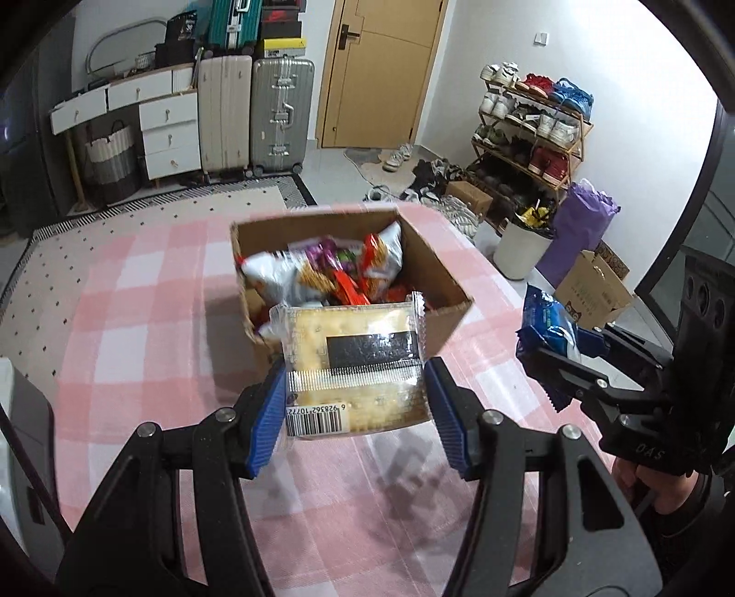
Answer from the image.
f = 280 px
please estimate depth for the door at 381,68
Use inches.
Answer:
67.8 in
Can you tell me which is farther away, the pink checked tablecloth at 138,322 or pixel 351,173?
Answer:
Pixel 351,173
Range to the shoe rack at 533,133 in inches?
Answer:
46.1 in
